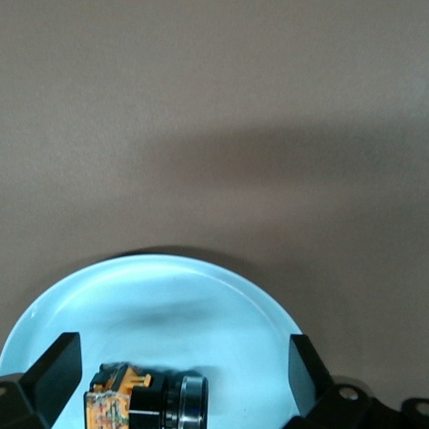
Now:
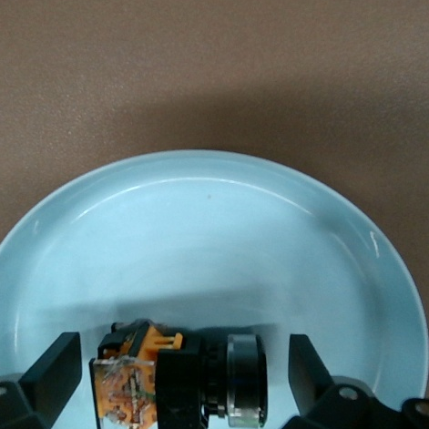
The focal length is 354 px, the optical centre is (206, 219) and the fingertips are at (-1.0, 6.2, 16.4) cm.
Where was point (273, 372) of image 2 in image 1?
[213, 405]
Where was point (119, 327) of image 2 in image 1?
[105, 367]
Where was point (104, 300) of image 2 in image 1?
[95, 347]
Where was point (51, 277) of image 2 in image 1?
[57, 328]
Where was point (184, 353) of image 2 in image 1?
[150, 390]
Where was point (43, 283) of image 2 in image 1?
[51, 333]
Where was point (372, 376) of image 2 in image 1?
[285, 412]
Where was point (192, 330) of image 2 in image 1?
[158, 371]
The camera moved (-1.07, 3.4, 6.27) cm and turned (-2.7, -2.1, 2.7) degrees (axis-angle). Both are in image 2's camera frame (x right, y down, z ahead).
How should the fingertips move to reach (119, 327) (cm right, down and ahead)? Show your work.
Same point in image 1: (105, 367)
Lens distortion: small
Corrected for the turn = (105, 367) rotated by (2.7, 2.1, -2.7) degrees = (127, 351)
Shift in y = 351 - 327 = 24 px
Pixels from centre = 351 - 219 = 132 px
Depth = (focal length * move down - pixels from centre * move ahead) / shift = (354 * 3.4 - 132 * 6.27) / 24 = (1203.6 - 827.64) / 24 = 375.96 / 24 = 15.7 cm
Right of the camera = (x - centre x) * depth / focal length = (119 - 206) * 15.7 / 354 = -3.9 cm
Down from the camera = (y - centre y) * depth / focal length = (327 - 219) * 15.7 / 354 = 4.8 cm
From the fingertips = (right, down, depth) - fingertips = (-3.9, 4.8, 15.7) - (-1.0, 6.2, 16.4) = (-2.9, -1.4, -0.7) cm
Is that point where the fingertips would close? maybe
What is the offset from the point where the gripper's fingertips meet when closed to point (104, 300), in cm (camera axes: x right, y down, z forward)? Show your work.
Same point in image 1: (95, 347)
Lens distortion: small
Corrected for the turn = (95, 347) rotated by (2.7, 2.1, -2.7) degrees = (116, 332)
Shift in y = 332 - 300 = 32 px
Pixels from centre = 332 - 219 = 113 px
Depth = (focal length * move down - pixels from centre * move ahead) / shift = (354 * 3.4 - 113 * 6.27) / 32 = (1203.6 - 708.51) / 32 = 495.09 / 32 = 15.5 cm
Right of the camera = (x - centre x) * depth / focal length = (104 - 206) * 15.5 / 354 = -4.5 cm
Down from the camera = (y - centre y) * depth / focal length = (300 - 219) * 15.5 / 354 = 3.5 cm
From the fingertips = (right, down, depth) - fingertips = (-4.5, 3.5, 15.5) - (-1.0, 6.2, 16.4) = (-3.5, -2.7, -0.9) cm
Is that point where the fingertips would close? no
